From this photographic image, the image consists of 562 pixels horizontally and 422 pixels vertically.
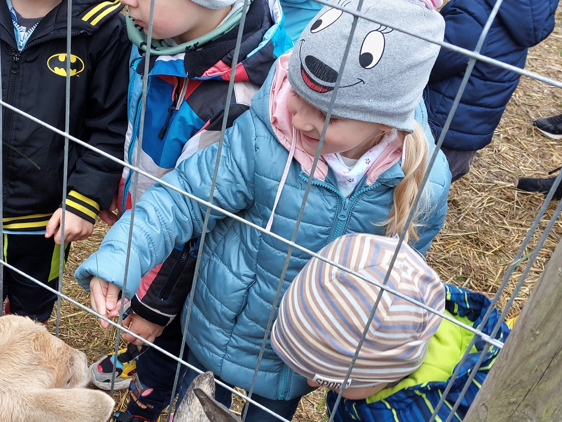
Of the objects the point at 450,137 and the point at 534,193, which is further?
the point at 534,193

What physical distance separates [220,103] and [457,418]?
1108 millimetres

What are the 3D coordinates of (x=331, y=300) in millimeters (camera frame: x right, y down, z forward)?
(112, 204, 1845)

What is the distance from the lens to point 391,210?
226cm

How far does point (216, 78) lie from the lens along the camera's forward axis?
241 cm

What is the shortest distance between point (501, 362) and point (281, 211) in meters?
1.03

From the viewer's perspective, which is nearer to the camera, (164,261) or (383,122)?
(383,122)

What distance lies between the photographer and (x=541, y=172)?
5745 millimetres

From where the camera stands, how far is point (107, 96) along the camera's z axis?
265 cm

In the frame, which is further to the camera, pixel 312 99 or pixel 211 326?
pixel 211 326

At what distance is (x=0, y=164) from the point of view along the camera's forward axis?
1802 mm

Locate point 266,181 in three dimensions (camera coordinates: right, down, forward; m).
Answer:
(-0.04, -0.08, 2.25)

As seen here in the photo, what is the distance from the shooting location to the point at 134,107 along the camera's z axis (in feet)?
8.52

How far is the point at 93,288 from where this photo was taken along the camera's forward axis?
2.08 m

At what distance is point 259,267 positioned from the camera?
2.32 meters

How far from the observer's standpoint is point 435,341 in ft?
6.94

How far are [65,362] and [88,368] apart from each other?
0.41 ft

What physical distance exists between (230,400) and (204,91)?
3.70 ft

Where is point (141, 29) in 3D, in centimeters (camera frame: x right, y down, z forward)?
(-42, -54, 238)

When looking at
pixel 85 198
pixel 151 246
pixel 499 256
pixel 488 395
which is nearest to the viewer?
pixel 488 395

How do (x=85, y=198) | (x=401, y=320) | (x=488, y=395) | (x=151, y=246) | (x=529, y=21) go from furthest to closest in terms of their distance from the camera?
(x=529, y=21), (x=85, y=198), (x=151, y=246), (x=401, y=320), (x=488, y=395)

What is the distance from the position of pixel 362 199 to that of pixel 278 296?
44 cm

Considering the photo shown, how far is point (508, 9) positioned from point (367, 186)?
177 cm
